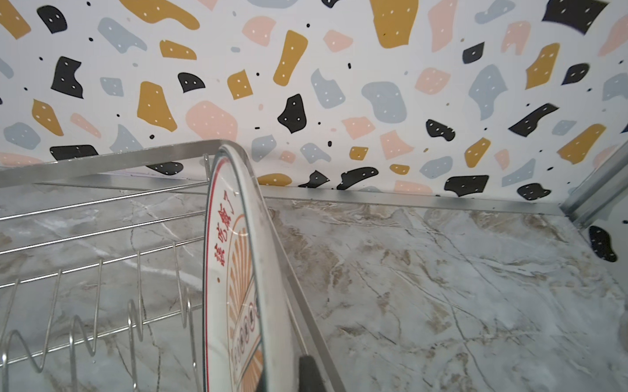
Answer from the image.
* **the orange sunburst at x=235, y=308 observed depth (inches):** 6
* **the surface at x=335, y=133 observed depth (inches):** 14
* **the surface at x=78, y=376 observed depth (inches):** 8
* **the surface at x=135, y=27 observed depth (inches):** 10
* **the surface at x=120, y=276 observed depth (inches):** 10
